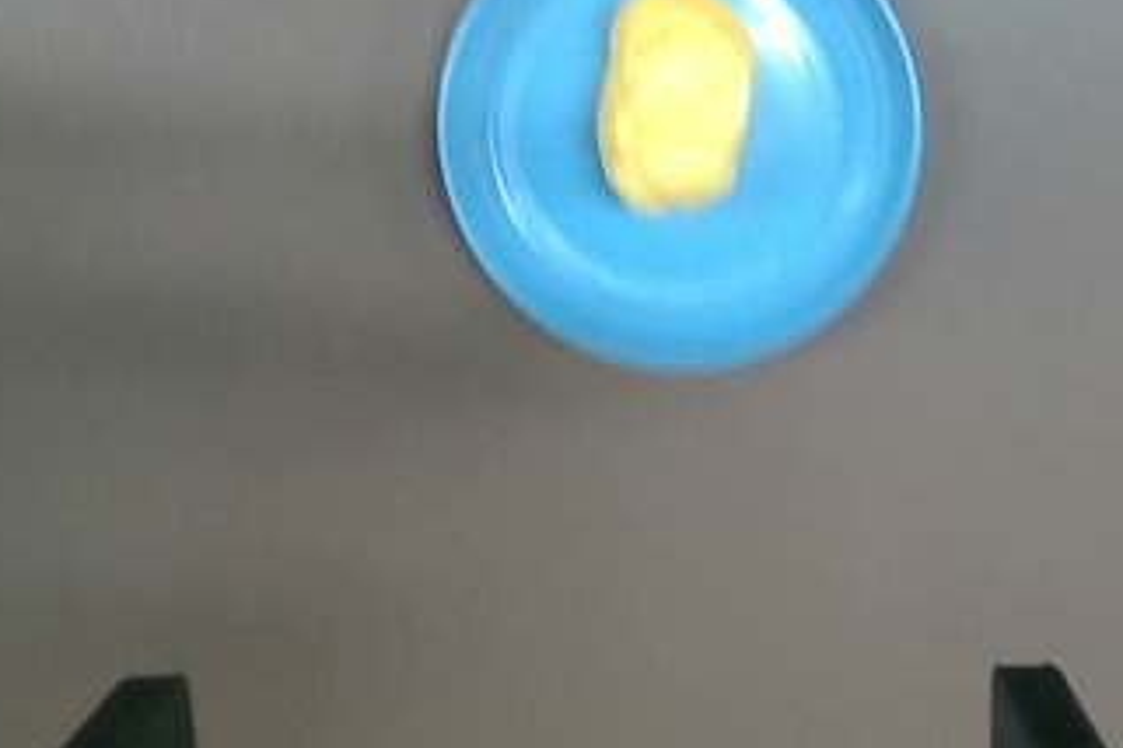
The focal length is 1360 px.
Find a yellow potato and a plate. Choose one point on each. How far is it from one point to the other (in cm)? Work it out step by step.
Yellow potato: at (680, 71), depth ~ 51.1 cm
Plate: at (718, 284), depth ~ 56.9 cm
Offset in the image plane ~ 8.5 cm
Depth offset = 56.9 - 51.1 = 5.8 cm
Distance = sqrt(offset in the image plane**2 + depth offset**2) = sqrt(8.5**2 + 5.8**2) = 10.3 cm
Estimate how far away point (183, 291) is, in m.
0.58
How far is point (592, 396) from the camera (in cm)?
58.5
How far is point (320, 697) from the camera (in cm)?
60.8
